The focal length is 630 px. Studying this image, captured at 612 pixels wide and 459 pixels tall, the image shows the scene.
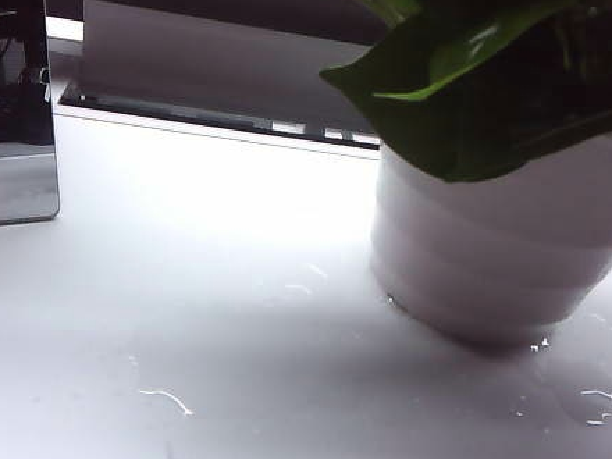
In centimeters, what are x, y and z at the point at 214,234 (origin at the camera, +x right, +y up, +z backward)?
(-5.6, -0.3, -38.5)

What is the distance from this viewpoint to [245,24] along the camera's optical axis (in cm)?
57.5

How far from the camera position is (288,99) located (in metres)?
0.60

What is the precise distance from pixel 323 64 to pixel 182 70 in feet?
0.42

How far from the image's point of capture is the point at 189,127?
502 mm

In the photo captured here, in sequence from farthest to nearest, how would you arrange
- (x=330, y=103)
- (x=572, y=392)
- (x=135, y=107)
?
(x=330, y=103)
(x=135, y=107)
(x=572, y=392)

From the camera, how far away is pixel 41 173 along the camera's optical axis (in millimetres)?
353

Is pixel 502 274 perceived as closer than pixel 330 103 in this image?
Yes

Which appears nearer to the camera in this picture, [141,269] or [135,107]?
[141,269]

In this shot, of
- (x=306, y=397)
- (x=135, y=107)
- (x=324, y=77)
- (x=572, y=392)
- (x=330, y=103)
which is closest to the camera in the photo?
(x=324, y=77)

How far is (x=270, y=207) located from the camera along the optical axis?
16.65 inches

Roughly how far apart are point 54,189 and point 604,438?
1.038ft

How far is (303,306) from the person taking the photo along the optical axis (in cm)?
34.2

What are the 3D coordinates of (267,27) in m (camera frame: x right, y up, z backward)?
(-0.035, 0.182, -0.577)

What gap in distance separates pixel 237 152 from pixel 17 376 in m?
0.26

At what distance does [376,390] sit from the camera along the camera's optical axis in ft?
0.98

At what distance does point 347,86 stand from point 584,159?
10.8 centimetres

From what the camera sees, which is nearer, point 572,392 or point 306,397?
point 306,397

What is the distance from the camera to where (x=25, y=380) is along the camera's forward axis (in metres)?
0.27

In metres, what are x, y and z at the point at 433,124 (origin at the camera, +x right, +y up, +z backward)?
(0.041, 0.034, -0.208)

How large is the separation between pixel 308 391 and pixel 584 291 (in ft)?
0.50

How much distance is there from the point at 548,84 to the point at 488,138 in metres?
0.03

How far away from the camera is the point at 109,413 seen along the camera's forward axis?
260 mm
